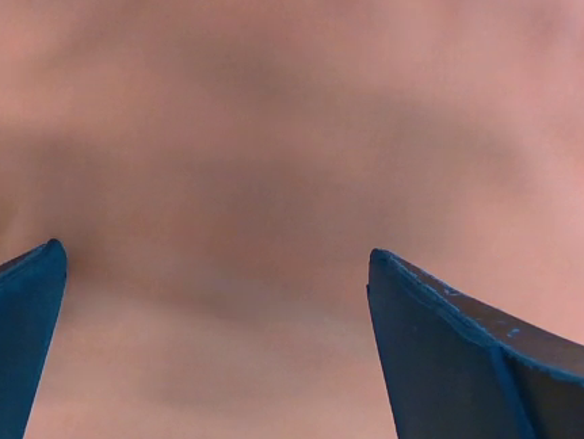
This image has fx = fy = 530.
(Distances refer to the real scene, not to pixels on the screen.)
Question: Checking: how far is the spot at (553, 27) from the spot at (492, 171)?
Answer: About 47 millimeters apart.

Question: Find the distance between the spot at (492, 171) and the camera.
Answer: Maybe 181 millimeters.

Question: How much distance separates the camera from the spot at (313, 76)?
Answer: 151 millimeters from the camera.

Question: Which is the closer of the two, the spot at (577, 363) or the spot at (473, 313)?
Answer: Should be the spot at (577, 363).

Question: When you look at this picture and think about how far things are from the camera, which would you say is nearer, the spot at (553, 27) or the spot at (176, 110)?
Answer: The spot at (176, 110), I think.

